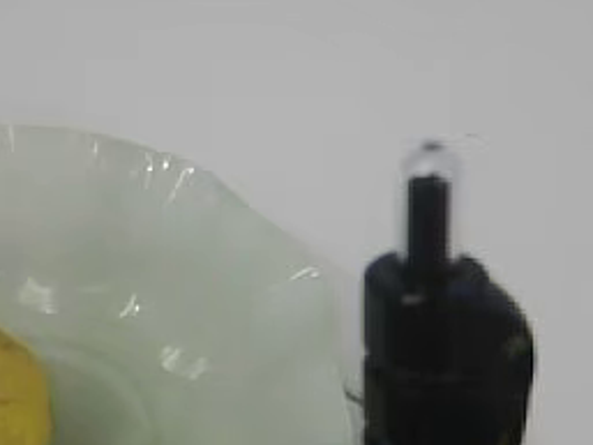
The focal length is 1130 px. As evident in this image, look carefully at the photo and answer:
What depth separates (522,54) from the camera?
612 mm

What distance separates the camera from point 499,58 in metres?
0.607

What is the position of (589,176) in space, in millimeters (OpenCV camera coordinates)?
(147, -24, 558)

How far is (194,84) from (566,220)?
0.629 ft

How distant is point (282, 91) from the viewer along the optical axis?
0.568 meters

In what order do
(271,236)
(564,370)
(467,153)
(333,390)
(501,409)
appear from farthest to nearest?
1. (467,153)
2. (564,370)
3. (271,236)
4. (333,390)
5. (501,409)

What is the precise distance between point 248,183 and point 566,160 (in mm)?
163

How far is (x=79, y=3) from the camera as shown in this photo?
0.588 meters

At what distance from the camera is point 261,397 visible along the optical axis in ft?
1.383

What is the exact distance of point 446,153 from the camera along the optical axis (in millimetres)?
555

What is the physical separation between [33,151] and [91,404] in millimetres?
99

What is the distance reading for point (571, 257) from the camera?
521 mm

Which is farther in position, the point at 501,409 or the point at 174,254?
the point at 174,254

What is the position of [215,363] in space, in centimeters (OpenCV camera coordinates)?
(-3.1, 5.5, 44.3)

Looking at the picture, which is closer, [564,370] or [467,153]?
[564,370]

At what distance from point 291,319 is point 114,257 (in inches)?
3.19

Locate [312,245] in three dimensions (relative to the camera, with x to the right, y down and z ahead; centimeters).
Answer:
(0.7, 1.0, 50.5)

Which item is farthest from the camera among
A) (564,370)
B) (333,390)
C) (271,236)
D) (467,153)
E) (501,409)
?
(467,153)

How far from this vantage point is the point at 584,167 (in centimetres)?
56.2

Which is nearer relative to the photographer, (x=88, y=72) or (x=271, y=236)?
(x=271, y=236)

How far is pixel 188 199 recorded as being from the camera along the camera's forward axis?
1.474ft

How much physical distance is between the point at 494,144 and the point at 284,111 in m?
0.106

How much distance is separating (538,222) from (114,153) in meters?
0.203
